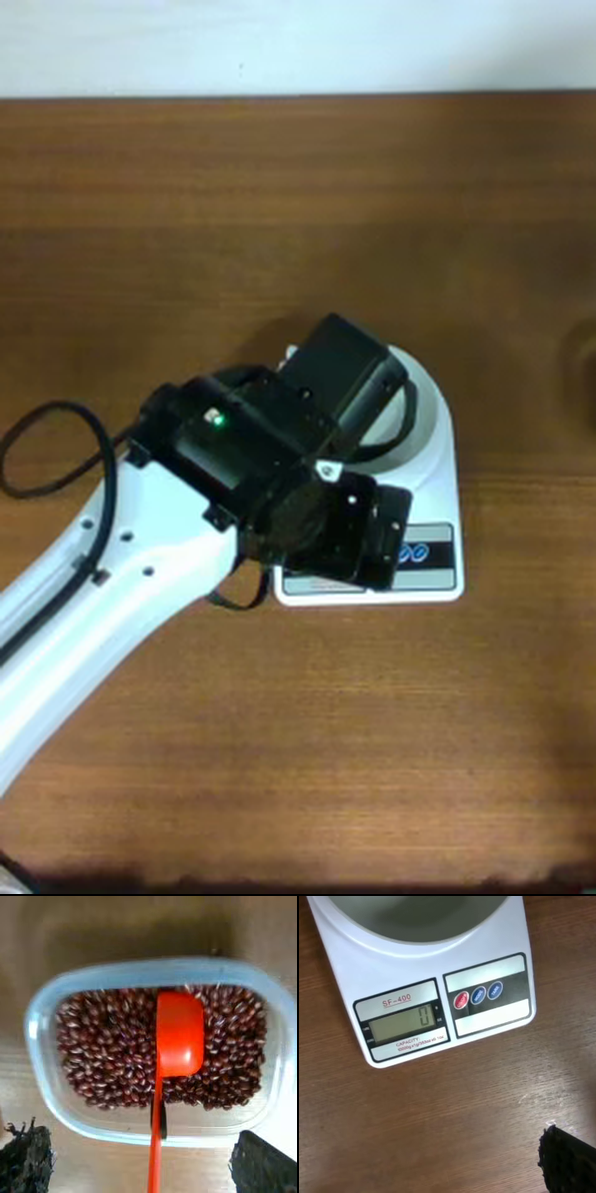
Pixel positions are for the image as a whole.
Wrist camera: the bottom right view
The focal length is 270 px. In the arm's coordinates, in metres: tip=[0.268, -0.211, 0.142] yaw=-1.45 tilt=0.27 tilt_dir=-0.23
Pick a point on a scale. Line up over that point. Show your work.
Scale: at (502, 1020)
Where the gripper would land: (403, 1052)
Gap right in the image ≈ 0.084 m
Gap up in the image ≈ 0.027 m
Image right, in the arm's axes = (cos(yaw), sin(yaw)) = (cos(-1.45), sin(-1.45)) = (0.121, -0.993)
Image up, in the arm's axes = (-sin(yaw), cos(yaw)) = (0.993, 0.121)
Move = gap right * image right + gap up * image up = 0.084 * (0.121, -0.993) + 0.027 * (0.993, 0.121) = (0.037, -0.080) m
New position = tip + move = (0.268, -0.211) + (0.037, -0.080) = (0.305, -0.291) m
Distance to move = sqrt(0.037^2 + (-0.080)^2) = 0.088 m
Already lined up (within 0.02 m)? 0.088 >= 0.02, so no
